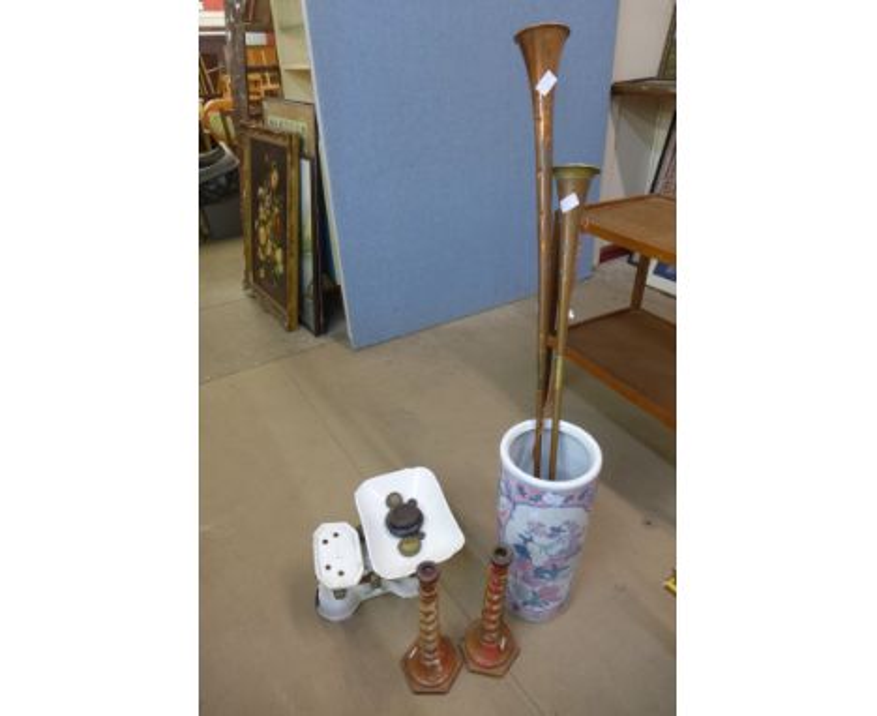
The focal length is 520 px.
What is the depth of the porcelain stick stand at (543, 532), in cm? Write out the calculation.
Edges: (548, 419), (539, 622)
Actual span ≈ 36.6 cm
Apparent span = √((548 − 539)² + (622 − 419)²) = 203 px
Depth = focal length × actual span / apparent span = 520 × 36.6 / 203 = 93.8 cm
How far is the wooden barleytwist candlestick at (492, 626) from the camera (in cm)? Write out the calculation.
Edges: (494, 548), (505, 674)
Actual span ≈ 24.0 cm
Apparent span = √((505 − 494)² + (674 − 548)²) = 126 px
Depth = focal length × actual span / apparent span = 520 × 24.0 / 126 = 99.0 cm
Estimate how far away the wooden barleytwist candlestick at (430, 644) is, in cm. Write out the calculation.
Edges: (438, 566), (415, 694)
Actual span ≈ 24.0 cm
Apparent span = √((438 − 415)² + (694 − 566)²) = 130 px
Depth = focal length × actual span / apparent span = 520 × 24.0 / 130 = 96.0 cm
